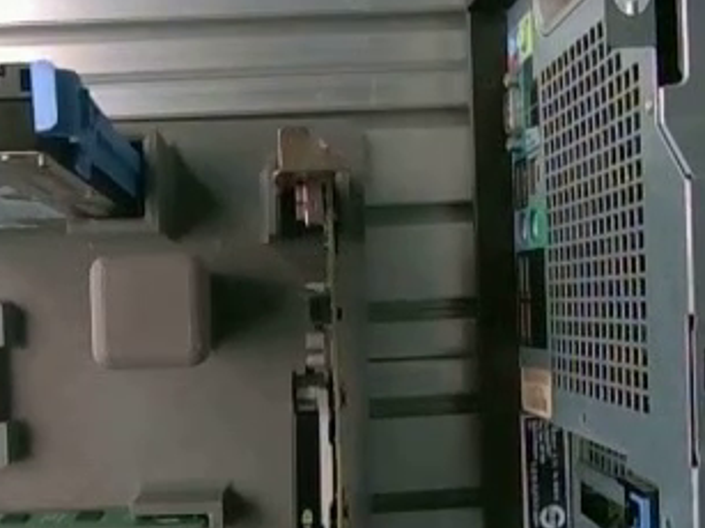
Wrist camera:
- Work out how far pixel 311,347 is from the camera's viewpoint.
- It's about 30.2 cm away.
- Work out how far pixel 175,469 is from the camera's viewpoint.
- It's about 36.2 cm away.
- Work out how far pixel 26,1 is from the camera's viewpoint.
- It's about 37.4 cm away.
